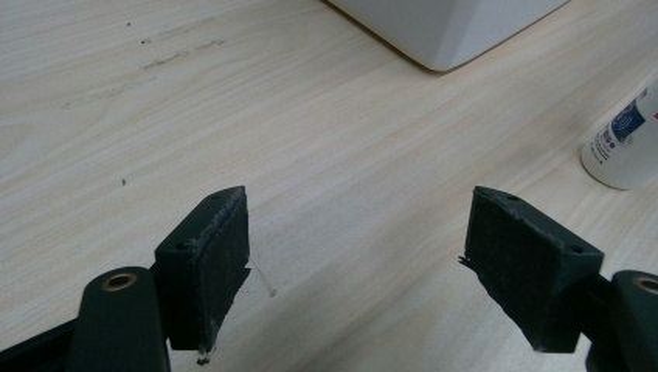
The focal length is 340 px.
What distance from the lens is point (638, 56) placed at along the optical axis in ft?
0.765

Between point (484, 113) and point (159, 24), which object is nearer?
point (484, 113)

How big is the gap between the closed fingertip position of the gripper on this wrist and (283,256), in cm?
4.5

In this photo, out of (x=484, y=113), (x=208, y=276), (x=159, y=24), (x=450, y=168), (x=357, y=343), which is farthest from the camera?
(x=159, y=24)

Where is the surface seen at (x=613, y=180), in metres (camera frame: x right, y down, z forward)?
(0.141, -0.003, 0.165)

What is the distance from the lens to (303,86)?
196 millimetres

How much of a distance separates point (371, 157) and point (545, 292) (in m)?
0.110

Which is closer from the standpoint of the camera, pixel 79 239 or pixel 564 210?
pixel 79 239

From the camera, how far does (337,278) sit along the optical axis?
137 millimetres

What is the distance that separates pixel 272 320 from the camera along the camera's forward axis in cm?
12.6

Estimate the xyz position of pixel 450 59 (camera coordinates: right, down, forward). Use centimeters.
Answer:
(7.0, -7.3, 19.4)

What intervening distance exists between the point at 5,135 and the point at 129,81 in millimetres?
63

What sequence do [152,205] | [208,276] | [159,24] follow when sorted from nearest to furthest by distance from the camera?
1. [208,276]
2. [152,205]
3. [159,24]

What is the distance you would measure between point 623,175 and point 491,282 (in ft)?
0.415

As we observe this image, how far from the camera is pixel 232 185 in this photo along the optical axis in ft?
0.515

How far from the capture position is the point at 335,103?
0.623 ft

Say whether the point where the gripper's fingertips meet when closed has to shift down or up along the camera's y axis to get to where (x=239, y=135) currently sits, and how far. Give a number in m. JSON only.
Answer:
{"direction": "up", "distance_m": 0.033}

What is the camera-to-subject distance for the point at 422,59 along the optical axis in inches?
7.93

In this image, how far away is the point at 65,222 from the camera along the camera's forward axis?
14.2 cm

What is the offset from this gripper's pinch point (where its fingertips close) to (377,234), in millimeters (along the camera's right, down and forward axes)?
(12, 14, 34)

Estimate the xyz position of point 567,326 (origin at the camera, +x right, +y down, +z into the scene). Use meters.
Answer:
(0.050, 0.029, 0.070)

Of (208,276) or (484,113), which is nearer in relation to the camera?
(208,276)

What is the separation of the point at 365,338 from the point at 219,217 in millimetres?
78

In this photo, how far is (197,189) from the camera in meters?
0.154

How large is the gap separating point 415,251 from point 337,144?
66 mm

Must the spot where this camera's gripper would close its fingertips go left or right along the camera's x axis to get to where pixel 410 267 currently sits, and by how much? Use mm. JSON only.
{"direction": "right", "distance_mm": 24}

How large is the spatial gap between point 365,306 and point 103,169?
135 mm
